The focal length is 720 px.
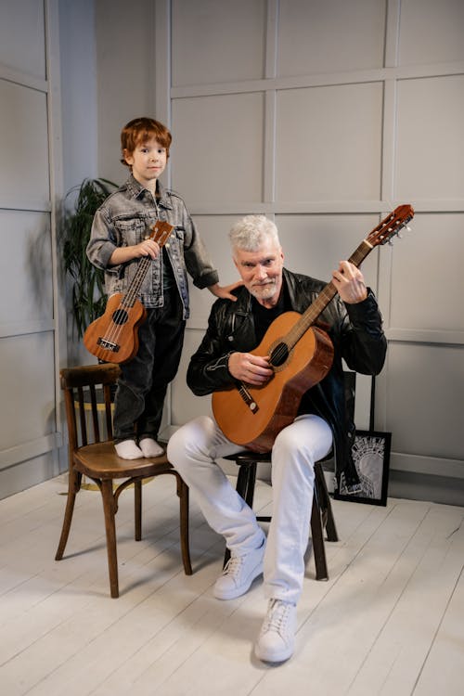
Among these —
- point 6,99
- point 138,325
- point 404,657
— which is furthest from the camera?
point 6,99

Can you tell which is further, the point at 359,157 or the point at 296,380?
the point at 359,157

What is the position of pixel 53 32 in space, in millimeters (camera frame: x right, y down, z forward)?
(-827, -1459, 3340)

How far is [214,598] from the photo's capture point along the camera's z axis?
2.36 metres

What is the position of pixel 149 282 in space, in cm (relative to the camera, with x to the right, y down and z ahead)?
(-31, -24, 269)

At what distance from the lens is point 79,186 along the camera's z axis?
3635 millimetres

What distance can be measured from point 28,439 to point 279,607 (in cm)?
173

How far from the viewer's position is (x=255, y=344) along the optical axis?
8.14ft

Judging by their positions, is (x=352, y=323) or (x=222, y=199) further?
(x=222, y=199)

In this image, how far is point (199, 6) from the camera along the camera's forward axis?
3443 millimetres

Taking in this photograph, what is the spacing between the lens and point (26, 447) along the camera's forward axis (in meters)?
3.35

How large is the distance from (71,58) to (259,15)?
958 millimetres

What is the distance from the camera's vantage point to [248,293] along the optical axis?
2.53 m

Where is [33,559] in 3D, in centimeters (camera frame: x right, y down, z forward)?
(-73, 78, 265)

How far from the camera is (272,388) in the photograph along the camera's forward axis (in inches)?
89.6

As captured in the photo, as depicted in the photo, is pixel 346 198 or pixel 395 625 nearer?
pixel 395 625

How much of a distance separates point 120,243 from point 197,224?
927mm

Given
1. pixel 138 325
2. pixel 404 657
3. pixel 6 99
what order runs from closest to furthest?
pixel 404 657, pixel 138 325, pixel 6 99

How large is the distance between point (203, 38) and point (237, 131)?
0.47 metres

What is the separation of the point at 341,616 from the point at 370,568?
0.38 metres

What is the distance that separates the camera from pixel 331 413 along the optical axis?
236 cm

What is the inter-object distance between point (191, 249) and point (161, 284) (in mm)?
230

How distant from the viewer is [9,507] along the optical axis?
3162 mm
